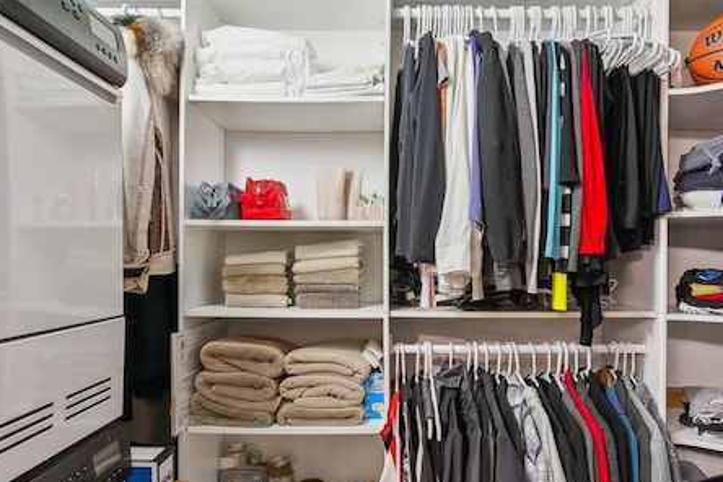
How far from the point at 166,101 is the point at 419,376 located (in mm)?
1214

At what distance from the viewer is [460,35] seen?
4.82ft

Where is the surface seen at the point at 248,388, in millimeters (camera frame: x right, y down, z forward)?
(-359, 474, 1488)

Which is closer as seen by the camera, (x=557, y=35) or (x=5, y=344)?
(x=5, y=344)

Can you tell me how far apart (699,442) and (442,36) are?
1489 mm

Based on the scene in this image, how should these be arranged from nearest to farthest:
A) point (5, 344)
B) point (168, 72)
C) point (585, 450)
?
point (5, 344) < point (585, 450) < point (168, 72)

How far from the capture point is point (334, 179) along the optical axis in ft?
5.16

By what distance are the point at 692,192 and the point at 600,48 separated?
54 cm

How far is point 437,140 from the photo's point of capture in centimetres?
131

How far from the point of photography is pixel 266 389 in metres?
1.48

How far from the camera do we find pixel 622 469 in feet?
3.89

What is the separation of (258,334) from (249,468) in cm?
49

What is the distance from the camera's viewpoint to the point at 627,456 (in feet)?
3.92

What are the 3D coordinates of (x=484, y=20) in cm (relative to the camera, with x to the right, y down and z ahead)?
(43, -76, 164)

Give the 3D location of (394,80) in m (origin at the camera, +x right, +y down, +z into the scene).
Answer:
(0.12, -0.57, 1.70)

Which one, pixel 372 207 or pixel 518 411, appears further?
pixel 372 207

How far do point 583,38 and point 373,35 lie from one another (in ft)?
2.51

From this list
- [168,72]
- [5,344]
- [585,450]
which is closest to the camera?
[5,344]

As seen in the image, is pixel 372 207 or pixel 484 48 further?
pixel 372 207

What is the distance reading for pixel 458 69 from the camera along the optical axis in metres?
1.35

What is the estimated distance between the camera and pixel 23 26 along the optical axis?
68 cm

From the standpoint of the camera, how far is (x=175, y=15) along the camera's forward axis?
5.22 ft

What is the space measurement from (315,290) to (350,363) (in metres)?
0.27
